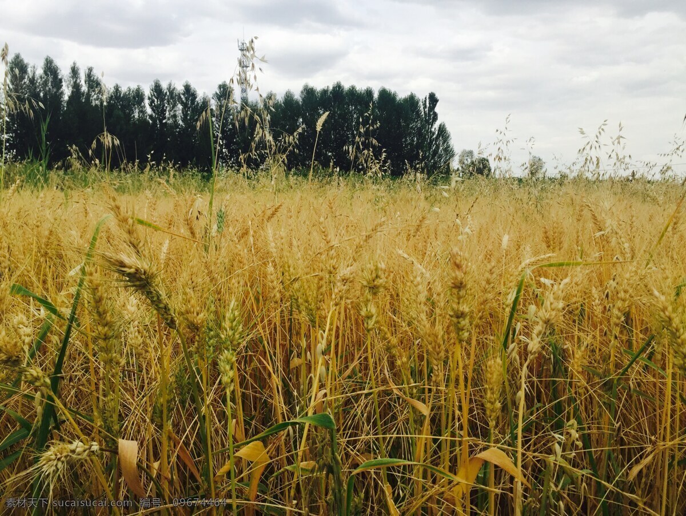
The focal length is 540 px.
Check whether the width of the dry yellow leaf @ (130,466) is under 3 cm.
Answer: yes
